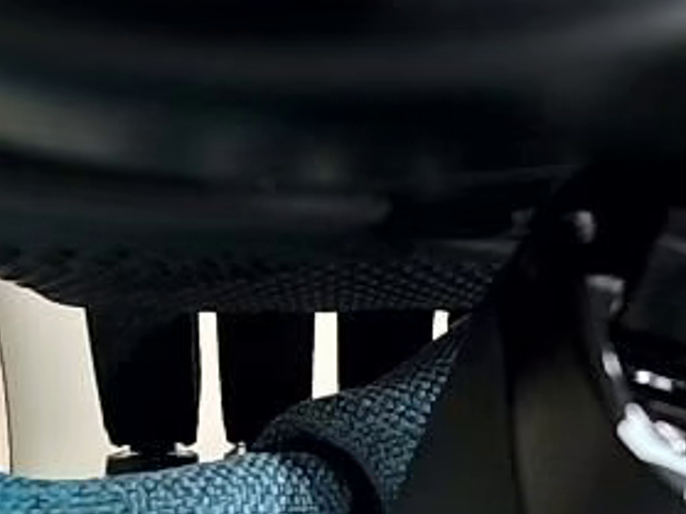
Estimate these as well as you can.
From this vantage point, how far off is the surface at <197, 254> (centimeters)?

7.7 centimeters

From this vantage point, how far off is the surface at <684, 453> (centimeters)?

5.9 centimeters

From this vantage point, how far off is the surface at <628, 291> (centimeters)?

6.4 centimeters

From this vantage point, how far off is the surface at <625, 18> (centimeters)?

5.7 centimeters

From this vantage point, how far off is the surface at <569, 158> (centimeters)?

6.3 centimeters

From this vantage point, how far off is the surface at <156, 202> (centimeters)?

6.9 centimeters

